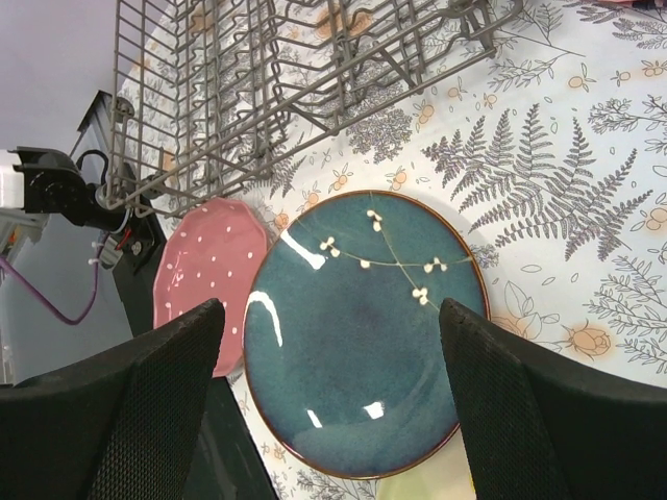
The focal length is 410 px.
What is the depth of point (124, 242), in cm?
59.5
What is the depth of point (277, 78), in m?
0.46
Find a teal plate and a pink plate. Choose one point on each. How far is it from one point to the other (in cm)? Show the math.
Teal plate: at (348, 380), depth ≈ 32.2 cm
Pink plate: at (214, 254), depth ≈ 45.9 cm
Gap in the image plane ≈ 17.6 cm
Depth gap = 45.9 − 32.2 = 13.7 cm
Distance = √(gap in the image plane² + depth gap²) = √(17.6² + 13.7²) = 22.3 cm
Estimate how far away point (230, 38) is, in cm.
53.3
